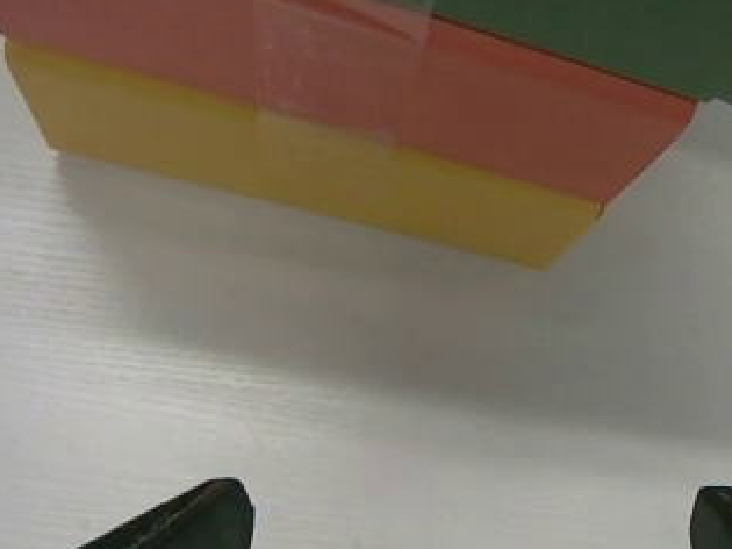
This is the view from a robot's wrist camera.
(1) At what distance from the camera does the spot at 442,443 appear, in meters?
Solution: 0.349 meters.
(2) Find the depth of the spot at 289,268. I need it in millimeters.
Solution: It's about 364 millimeters away.
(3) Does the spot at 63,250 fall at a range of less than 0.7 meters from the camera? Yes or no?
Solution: yes
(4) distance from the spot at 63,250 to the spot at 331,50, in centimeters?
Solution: 15.2 centimeters or so.
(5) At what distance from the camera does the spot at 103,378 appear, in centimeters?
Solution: 34.2 centimeters.
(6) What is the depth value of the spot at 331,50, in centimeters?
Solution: Close to 25.3 centimeters.
